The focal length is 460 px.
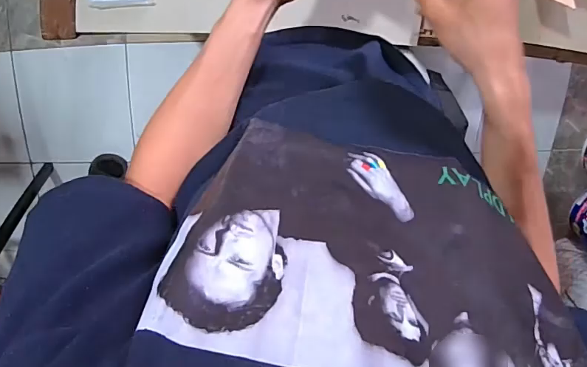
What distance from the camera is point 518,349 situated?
20.6 centimetres

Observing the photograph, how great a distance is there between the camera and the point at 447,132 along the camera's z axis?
0.355 meters

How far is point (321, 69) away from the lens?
1.521 feet

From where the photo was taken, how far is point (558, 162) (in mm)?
1808

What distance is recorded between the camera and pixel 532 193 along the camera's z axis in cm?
33.2

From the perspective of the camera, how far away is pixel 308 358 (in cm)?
17.7

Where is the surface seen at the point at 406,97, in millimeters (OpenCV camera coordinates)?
(95, -72, 372)

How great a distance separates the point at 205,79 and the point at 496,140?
248 mm

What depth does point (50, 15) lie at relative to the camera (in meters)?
0.514

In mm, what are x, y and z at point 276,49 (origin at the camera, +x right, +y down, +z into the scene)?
(-19, -145, 482)

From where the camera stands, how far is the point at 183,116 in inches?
15.04

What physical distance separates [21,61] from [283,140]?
4.325ft

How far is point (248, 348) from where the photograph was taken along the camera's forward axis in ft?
0.585

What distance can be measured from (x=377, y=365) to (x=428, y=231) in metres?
0.118

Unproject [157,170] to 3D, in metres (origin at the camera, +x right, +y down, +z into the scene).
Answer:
(-0.114, -0.010, 0.369)
